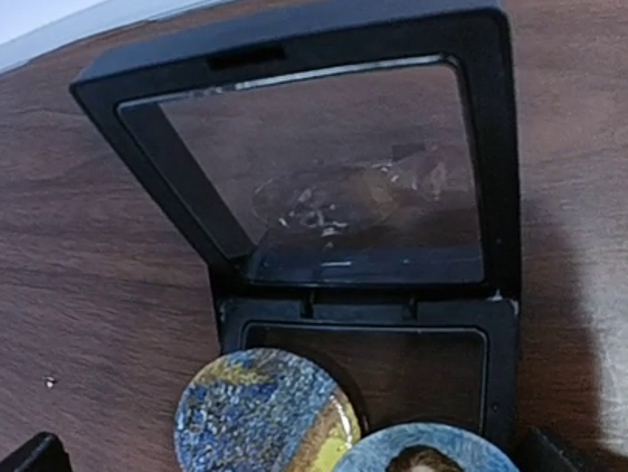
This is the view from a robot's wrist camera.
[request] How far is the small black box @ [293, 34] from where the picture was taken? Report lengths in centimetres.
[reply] 6.3 cm
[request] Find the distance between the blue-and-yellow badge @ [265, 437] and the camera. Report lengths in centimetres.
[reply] 10.8 cm
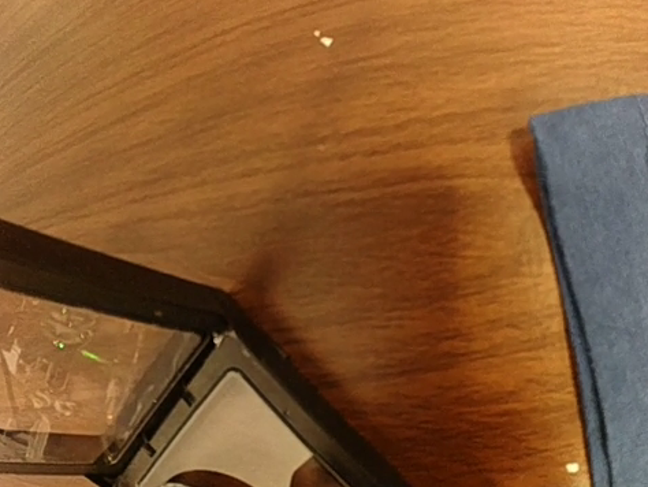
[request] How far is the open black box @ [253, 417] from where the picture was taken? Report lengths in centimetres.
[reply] 9.8 cm
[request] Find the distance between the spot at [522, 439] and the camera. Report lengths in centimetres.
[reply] 8.3 cm
